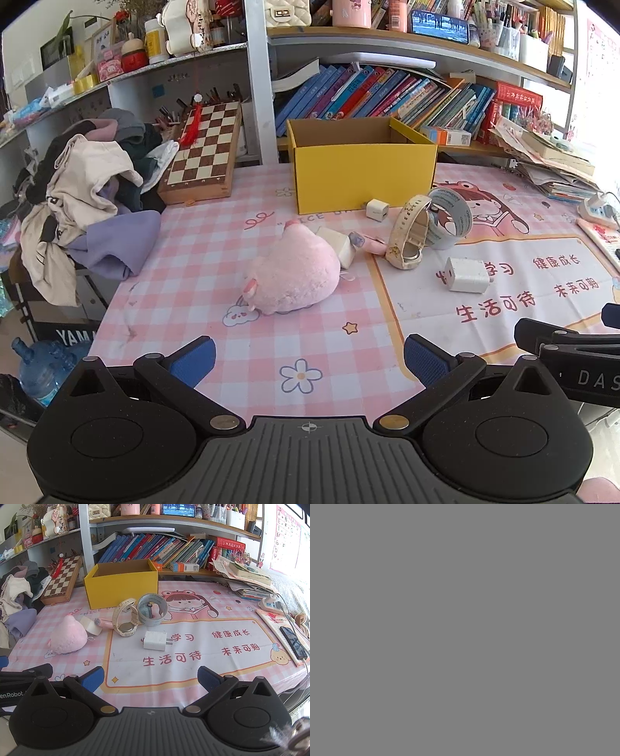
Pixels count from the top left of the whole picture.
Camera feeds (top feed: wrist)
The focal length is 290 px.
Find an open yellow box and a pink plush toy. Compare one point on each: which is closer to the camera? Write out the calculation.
Open yellow box: pixel (365, 170), depth ~ 43.2 cm
Pink plush toy: pixel (295, 271), depth ~ 28.3 cm
Comparison: 28.3 < 43.2
Closer: pink plush toy
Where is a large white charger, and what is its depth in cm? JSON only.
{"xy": [467, 275], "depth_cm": 31.5}
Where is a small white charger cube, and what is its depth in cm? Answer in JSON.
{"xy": [376, 211], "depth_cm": 44.1}
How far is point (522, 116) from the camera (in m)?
0.62
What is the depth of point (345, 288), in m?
0.34
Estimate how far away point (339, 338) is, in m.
0.29
